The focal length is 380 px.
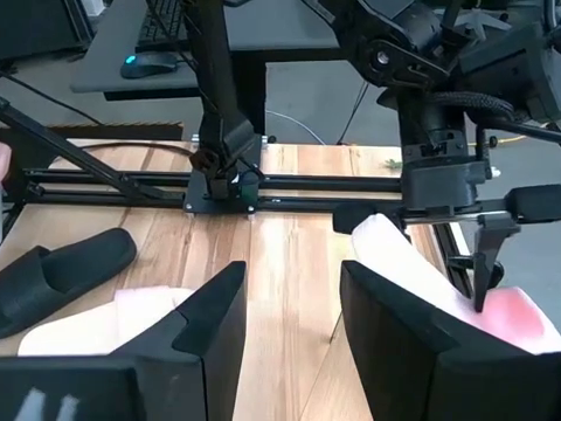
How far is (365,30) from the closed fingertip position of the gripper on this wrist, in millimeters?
280

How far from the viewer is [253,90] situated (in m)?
0.886

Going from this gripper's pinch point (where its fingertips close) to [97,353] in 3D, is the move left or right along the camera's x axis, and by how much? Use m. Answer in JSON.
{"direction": "left", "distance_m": 0.241}

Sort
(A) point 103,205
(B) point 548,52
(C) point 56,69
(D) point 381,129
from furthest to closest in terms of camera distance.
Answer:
(C) point 56,69, (D) point 381,129, (A) point 103,205, (B) point 548,52

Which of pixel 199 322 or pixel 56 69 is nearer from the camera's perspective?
pixel 199 322

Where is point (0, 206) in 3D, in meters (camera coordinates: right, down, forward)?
(-0.462, -0.007, 0.599)

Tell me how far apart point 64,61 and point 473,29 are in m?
3.267

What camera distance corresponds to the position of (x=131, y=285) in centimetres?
56.8

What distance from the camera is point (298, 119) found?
2.215 m

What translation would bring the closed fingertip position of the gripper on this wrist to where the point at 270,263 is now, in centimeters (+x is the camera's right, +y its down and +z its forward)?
(-2.2, 6.6, 49.2)

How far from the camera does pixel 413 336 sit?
0.217ft

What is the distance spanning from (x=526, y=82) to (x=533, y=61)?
1.5 centimetres

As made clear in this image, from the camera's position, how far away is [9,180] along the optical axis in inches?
24.23

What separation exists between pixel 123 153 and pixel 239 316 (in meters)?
0.766

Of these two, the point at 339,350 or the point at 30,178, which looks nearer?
the point at 339,350

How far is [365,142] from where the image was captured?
208.7cm

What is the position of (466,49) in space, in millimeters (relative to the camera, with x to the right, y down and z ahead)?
(153, -133, 318)

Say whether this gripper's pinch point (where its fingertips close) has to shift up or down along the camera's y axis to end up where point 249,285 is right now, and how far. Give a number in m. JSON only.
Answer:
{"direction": "down", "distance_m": 0.096}

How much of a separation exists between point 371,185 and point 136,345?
0.674 meters

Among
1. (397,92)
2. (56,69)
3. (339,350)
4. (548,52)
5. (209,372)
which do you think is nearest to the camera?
(209,372)

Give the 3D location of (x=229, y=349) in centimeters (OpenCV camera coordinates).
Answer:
(-1.0, 2.8, 7.7)

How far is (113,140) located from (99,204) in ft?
0.633

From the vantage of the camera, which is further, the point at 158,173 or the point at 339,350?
the point at 158,173

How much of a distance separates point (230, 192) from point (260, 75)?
1.132 ft

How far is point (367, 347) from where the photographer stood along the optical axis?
8.6cm

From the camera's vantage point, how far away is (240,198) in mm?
656

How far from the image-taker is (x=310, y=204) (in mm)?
674
